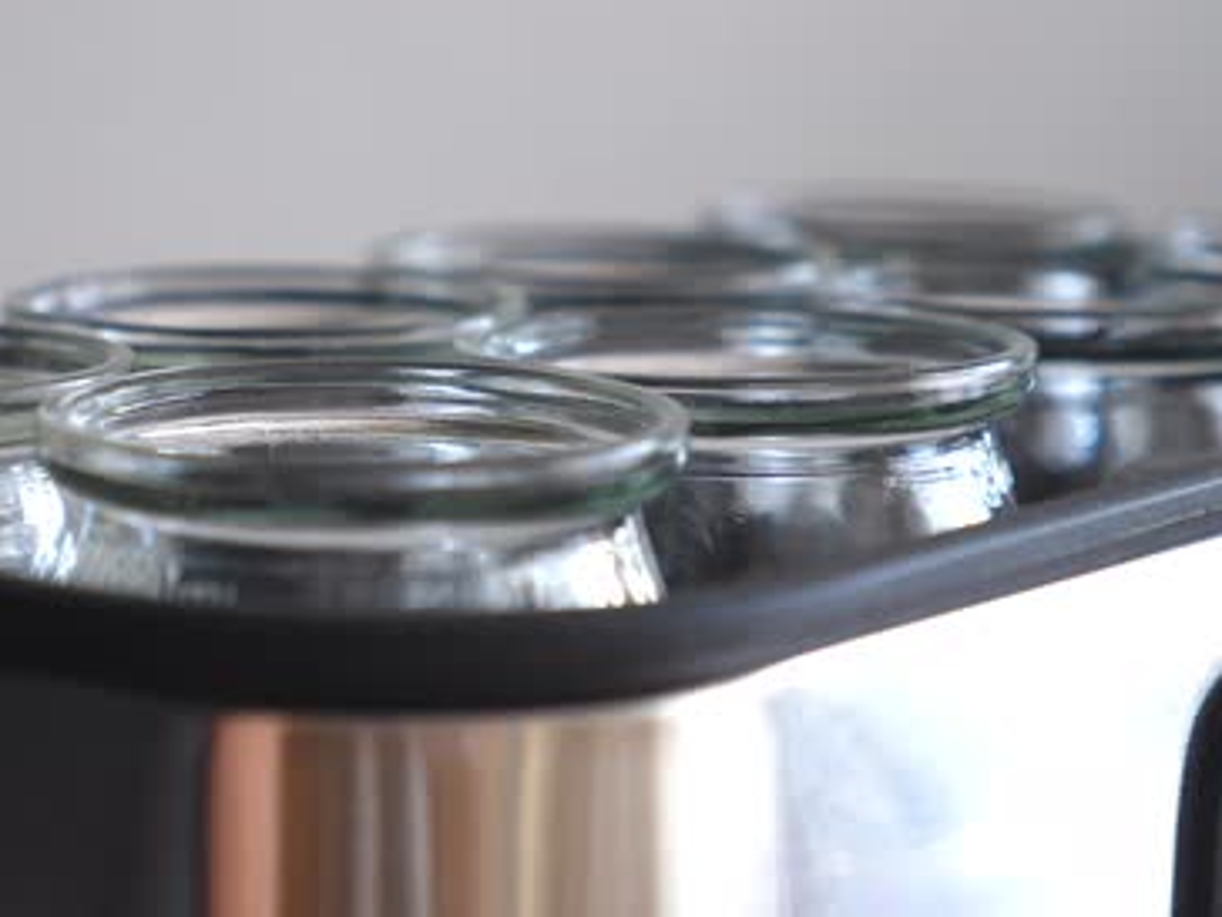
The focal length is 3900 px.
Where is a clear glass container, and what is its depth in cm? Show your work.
Position in the image: (364, 488)
Edge pixels: (55, 475), (659, 488)
Apparent size = sqrt((659 - 55)^2 + (488 - 475)^2) = 604 px
Physical size ≈ 6.3 cm
Distance from the camera = focal length * physical size / apparent size = 3900 * 6.3 / 604 = 40.7 cm
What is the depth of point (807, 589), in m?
0.398
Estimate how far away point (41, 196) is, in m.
0.654
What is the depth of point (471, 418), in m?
0.452
